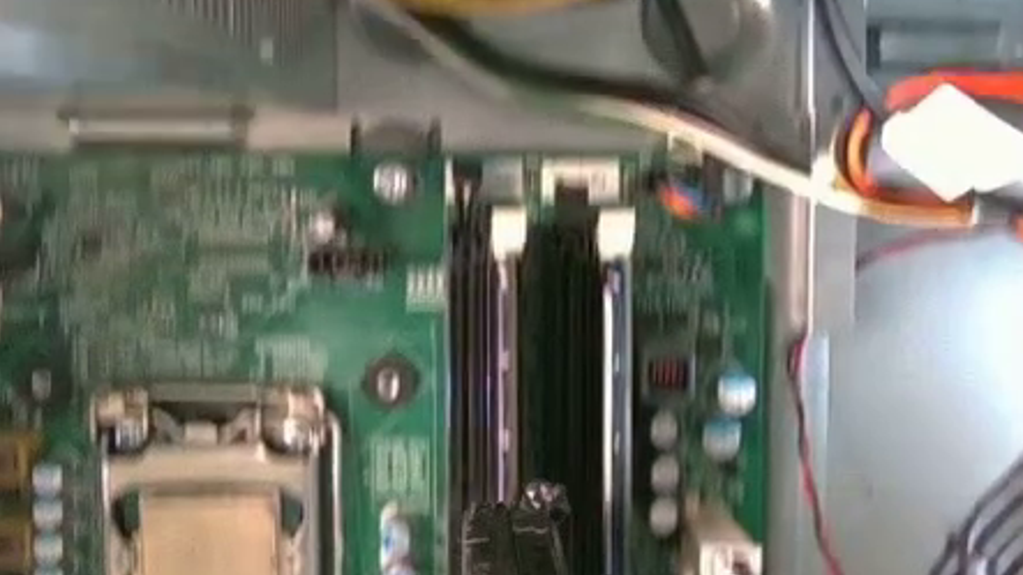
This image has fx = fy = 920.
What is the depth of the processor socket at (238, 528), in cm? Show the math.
True size ≈ 5.1 cm
Opposite edges: (105, 535), (341, 523)
Size in the image = √((341 − 105)² + (535 − 523)²) = 236 px
Distance = focal length × true size / size in the image = 920 × 5.1 / 236 = 19.9 cm
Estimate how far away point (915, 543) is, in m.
0.217
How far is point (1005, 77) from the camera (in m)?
0.144
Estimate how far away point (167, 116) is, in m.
0.203
